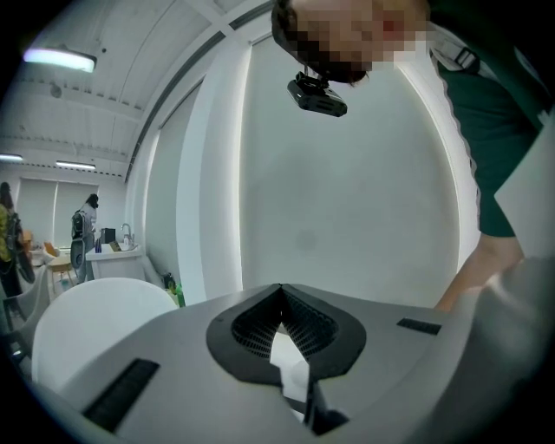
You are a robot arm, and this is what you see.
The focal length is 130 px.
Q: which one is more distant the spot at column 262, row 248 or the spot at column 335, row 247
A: the spot at column 262, row 248
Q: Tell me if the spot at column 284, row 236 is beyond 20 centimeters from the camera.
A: yes
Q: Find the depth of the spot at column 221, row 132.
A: 44.7 centimeters
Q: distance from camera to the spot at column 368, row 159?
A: 31.0 centimeters
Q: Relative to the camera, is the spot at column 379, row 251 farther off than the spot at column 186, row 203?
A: no
